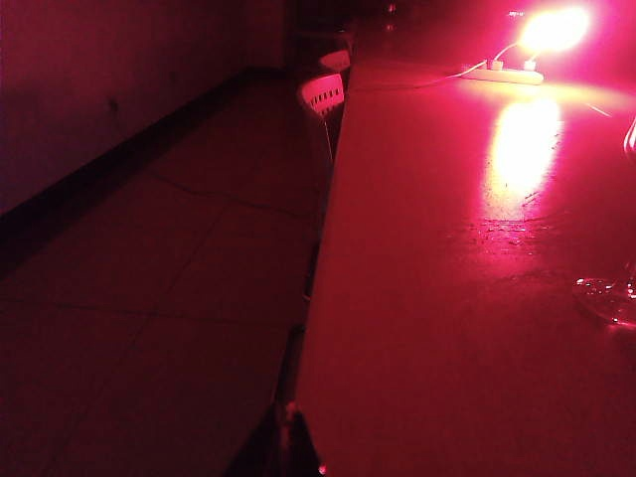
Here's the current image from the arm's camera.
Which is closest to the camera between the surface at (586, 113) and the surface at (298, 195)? the surface at (586, 113)
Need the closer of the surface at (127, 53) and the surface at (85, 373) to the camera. the surface at (85, 373)
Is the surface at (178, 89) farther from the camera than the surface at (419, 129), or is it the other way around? the surface at (178, 89)
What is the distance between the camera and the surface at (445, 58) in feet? 5.2 feet
